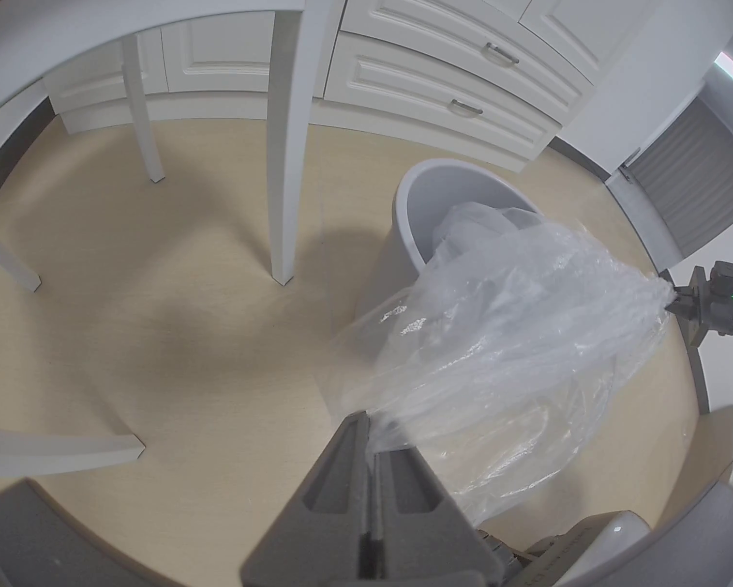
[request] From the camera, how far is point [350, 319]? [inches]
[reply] 15.7in
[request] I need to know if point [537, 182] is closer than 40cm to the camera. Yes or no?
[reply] No
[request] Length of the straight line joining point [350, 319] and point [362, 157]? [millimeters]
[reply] 438mm
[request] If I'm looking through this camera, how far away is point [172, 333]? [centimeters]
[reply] 30.4cm
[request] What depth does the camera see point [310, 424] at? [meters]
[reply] 0.312m
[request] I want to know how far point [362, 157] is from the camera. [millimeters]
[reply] 595mm
